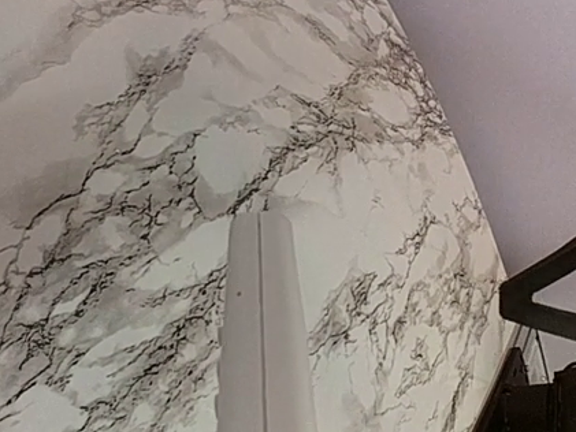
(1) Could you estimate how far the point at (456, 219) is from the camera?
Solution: around 20.1in
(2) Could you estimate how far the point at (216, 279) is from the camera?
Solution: around 10.1in
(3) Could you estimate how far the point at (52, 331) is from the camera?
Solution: around 7.2in
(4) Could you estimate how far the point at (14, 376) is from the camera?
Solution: around 6.5in
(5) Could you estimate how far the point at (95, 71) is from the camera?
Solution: around 9.3in
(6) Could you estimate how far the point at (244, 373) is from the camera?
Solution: around 3.0in
